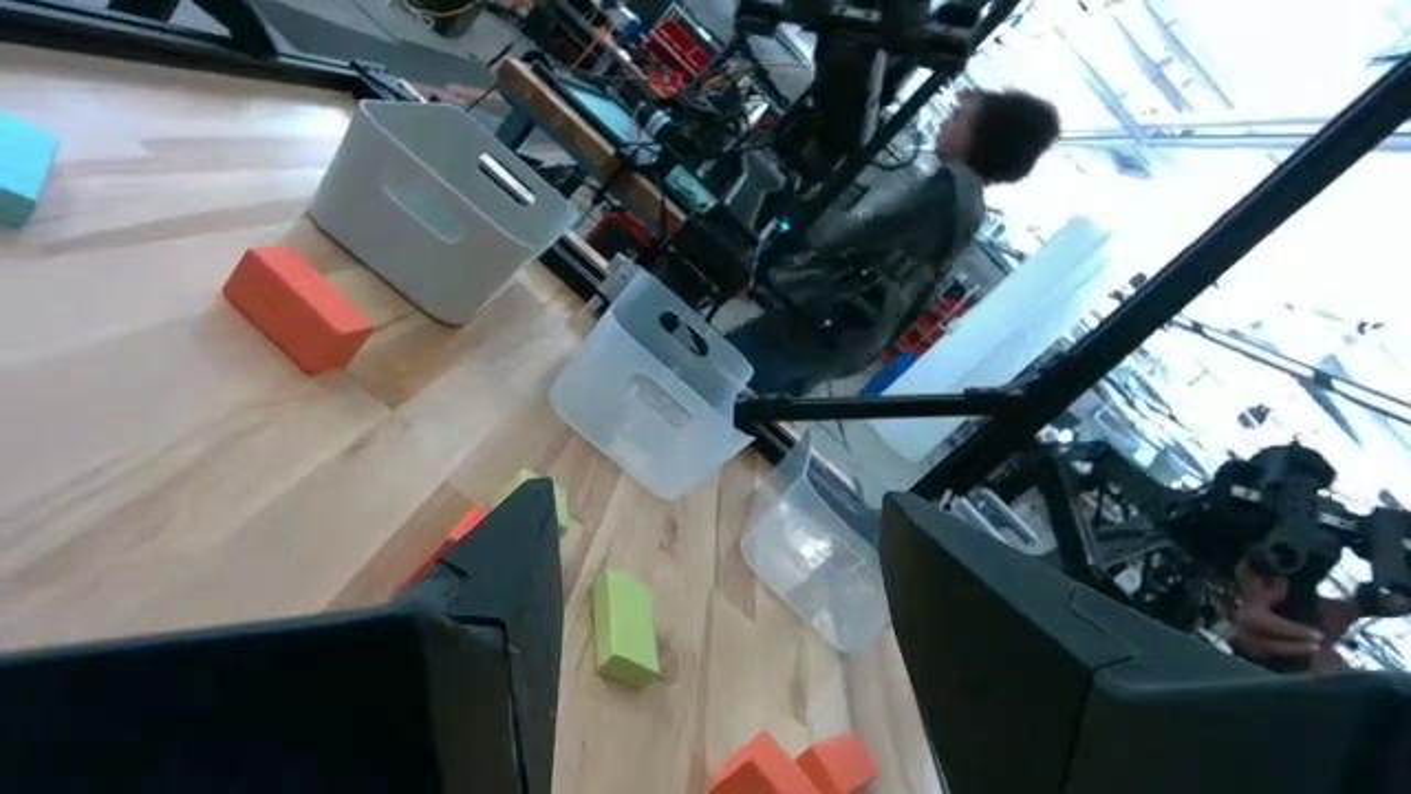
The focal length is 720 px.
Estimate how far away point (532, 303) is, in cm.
63.7
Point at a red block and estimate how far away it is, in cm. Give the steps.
Pixel: (281, 294)
Opposite edges: (270, 336), (324, 279)
Size in the image = √((324 − 270)² + (336 − 279)²) = 79 px
True size ≈ 3.9 cm
Depth = focal length × true size / size in the image = 720 × 3.9 / 79 = 35.5 cm
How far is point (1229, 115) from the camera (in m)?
3.414
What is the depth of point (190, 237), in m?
0.365
